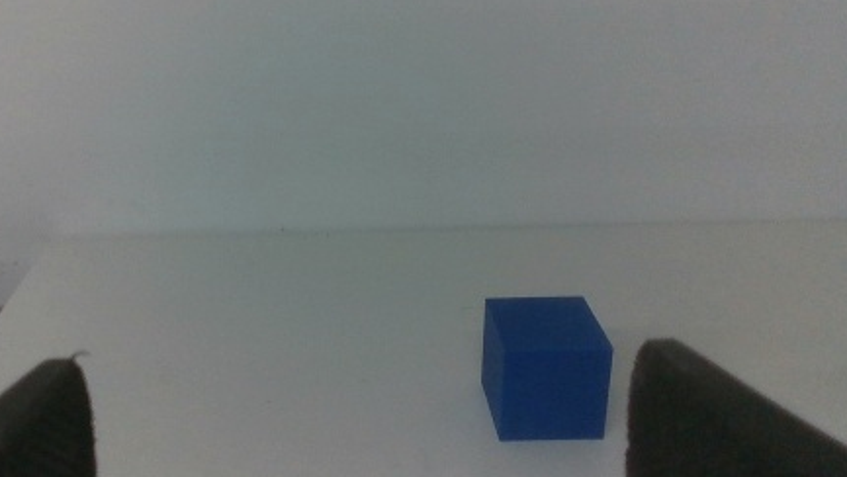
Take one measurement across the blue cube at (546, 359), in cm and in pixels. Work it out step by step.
True span: about 6.9 cm
Edges: (546, 298), (546, 438)
Span in the image = 438 - 298 = 140 px
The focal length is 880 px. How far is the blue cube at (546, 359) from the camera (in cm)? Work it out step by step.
Distance from the camera = focal length * true span / span in the image = 880 * 6.9 / 140 = 43.4 cm
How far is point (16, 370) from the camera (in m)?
0.499
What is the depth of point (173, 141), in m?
0.635
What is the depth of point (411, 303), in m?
0.555
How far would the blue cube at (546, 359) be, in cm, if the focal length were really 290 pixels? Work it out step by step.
Distance from the camera = focal length * true span / span in the image = 290 * 6.9 / 140 = 14.3 cm
